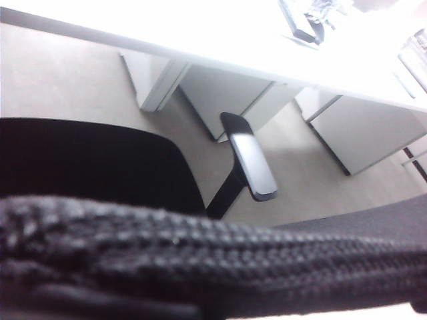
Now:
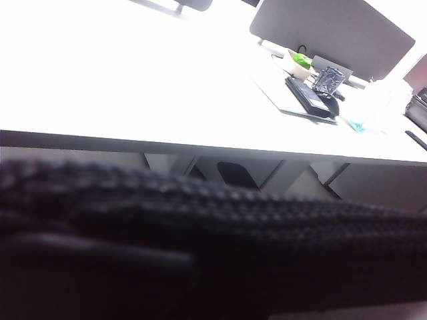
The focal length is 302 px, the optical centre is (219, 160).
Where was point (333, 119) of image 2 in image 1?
[317, 46]
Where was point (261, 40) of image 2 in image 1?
out of view
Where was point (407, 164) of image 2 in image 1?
[382, 101]
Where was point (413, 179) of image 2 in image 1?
[392, 122]
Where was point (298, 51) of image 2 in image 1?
out of view
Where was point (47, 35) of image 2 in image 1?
out of view
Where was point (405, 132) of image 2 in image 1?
[391, 72]
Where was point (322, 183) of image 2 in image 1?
[305, 119]
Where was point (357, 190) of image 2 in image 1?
[336, 128]
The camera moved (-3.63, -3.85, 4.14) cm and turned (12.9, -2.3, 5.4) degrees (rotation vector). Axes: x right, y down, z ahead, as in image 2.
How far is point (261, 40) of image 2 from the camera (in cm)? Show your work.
Match in image 1: out of view, so can't triangulate
Estimated depth ~ 138.2 cm
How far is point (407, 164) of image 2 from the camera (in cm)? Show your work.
Match in image 1: (382, 101)
Lens distortion: small
Corrected for the turn = (382, 101) rotated by (-12.9, 2.3, -5.4) degrees = (391, 154)
Disparity in x = 391 - 407 = -16 px
Pixels from centre = 391 - 219 = 172 px
Depth = (focal length * move right - pixels from centre * move ahead) / disparity = (302 * (-3.63) - 172 * 4.14) / (-16) = (-1096.26 - 712.08) / (-16) = -1808.34 / (-16) = 113.0 cm
